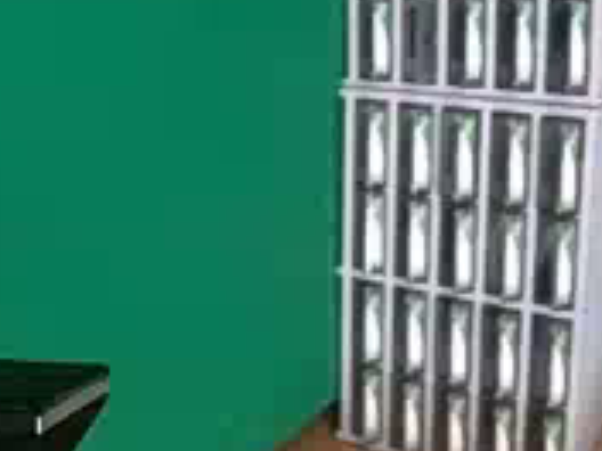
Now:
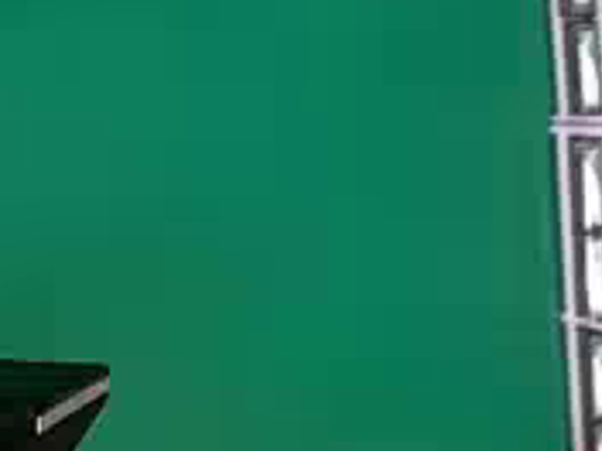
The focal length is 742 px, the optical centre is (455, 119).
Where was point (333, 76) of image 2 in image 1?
[138, 17]
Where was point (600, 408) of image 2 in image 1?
[369, 353]
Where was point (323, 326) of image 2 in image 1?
[112, 269]
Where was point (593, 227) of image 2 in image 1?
[374, 185]
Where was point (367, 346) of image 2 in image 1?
[155, 291]
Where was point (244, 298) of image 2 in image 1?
[31, 237]
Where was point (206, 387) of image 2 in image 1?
out of view
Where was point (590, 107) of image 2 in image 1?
[379, 73]
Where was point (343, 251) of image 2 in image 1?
[137, 194]
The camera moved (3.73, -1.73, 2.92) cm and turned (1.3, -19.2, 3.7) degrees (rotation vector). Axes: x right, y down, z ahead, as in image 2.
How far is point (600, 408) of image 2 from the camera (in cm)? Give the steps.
In image 1: (369, 353)
Lens distortion: small
Corrected for the turn = (369, 353) rotated by (-1.3, 19.2, -3.7) degrees = (637, 374)
Parallax in x = 637 − 600 = 37 px
Pixels from centre = 637 − 455 = 182 px
Depth = (focal length × move right − pixels from centre × move ahead) ÷ parallax = (742 × 3.73 − 182 × 2.92) ÷ 37 = (2767.66 − 531.44) ÷ 37 = 2236.22 ÷ 37 = 60.4 cm
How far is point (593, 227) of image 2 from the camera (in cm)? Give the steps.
In image 1: (374, 185)
Lens distortion: small
Corrected for the turn = (374, 185) rotated by (-1.3, 19.2, -3.7) degrees = (631, 201)
Parallax in x = 631 − 593 = 38 px
Pixels from centre = 631 − 455 = 176 px
Depth = (focal length × move right − pixels from centre × move ahead) ÷ parallax = (742 × 3.73 − 176 × 2.92) ÷ 38 = (2767.66 − 513.92) ÷ 38 = 2253.74 ÷ 38 = 59.3 cm
